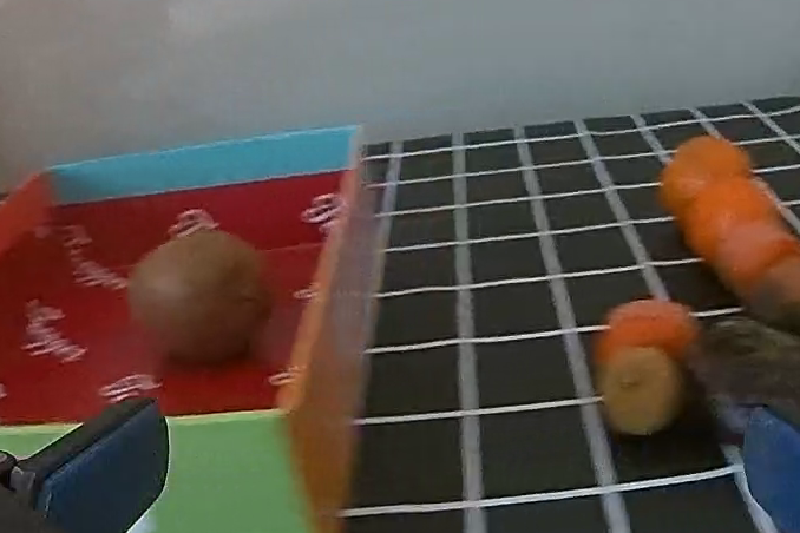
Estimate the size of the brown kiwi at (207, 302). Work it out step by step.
True size ≈ 5.5 cm
Edge pixels: (159, 247), (252, 355)
Size in the image = √((252 − 159)² + (355 − 247)²) = 143 px
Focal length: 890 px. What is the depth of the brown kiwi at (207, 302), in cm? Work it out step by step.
Depth = focal length × true size / size in the image = 890 × 5.5 / 143 = 34.2 cm
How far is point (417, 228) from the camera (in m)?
0.448
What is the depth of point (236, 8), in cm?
59.4
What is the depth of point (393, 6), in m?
0.591
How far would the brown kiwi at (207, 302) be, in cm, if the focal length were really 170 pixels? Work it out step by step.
Depth = focal length × true size / size in the image = 170 × 5.5 / 143 = 6.5 cm
